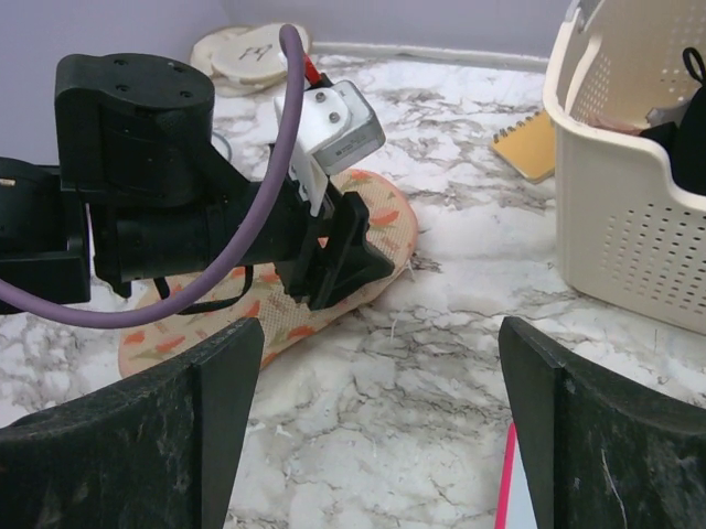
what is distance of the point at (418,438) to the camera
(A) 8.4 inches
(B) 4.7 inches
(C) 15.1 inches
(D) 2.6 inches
(C) 15.1 inches

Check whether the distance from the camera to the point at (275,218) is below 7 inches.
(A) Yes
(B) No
(B) No

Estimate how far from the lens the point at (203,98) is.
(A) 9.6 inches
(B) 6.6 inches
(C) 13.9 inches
(A) 9.6 inches

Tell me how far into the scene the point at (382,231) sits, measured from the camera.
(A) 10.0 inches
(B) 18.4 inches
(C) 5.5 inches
(B) 18.4 inches

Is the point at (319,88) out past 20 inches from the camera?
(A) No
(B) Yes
(A) No

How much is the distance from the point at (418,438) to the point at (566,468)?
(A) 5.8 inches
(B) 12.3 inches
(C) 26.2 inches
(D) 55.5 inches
(B) 12.3 inches

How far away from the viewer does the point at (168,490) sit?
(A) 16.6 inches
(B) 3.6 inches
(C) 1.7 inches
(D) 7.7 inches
(B) 3.6 inches

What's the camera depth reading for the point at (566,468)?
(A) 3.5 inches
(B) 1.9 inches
(A) 3.5 inches

